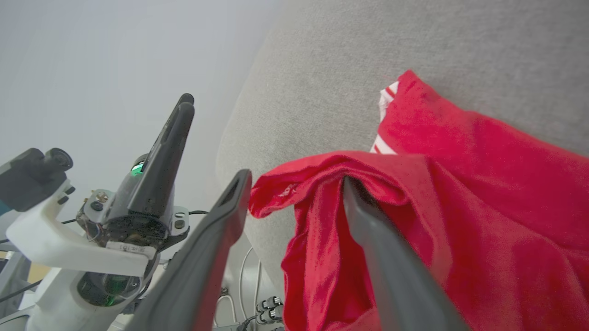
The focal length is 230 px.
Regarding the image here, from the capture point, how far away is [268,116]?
1.245 feet

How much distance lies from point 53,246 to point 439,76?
293 mm

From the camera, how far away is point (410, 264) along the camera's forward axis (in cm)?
6.3

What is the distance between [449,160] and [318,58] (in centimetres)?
23.6

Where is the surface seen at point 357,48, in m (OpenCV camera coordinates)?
(0.073, -0.131, 0.254)

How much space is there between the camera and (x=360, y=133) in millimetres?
212

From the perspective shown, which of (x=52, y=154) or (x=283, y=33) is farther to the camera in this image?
(x=283, y=33)

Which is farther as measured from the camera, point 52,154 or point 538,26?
point 52,154

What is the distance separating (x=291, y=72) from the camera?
363 mm

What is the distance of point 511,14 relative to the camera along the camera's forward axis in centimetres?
14.1

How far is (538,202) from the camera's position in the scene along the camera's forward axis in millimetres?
110

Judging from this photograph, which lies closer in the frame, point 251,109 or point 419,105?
point 419,105

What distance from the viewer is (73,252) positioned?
141 mm

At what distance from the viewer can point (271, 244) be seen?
276 millimetres

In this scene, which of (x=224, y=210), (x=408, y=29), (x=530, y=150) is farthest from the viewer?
(x=408, y=29)

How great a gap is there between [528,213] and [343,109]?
0.169m

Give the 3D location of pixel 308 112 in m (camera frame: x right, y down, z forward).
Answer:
(0.019, -0.066, 0.290)

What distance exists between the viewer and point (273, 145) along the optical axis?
0.339 metres

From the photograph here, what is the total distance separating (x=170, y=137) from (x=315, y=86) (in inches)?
7.77

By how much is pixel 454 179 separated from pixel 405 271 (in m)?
0.094

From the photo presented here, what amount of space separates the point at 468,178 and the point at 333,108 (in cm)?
15.4

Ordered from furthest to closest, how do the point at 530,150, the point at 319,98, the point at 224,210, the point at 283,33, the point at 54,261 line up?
1. the point at 283,33
2. the point at 319,98
3. the point at 54,261
4. the point at 530,150
5. the point at 224,210

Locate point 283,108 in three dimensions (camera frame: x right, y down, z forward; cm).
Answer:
(-1.5, -8.5, 34.7)
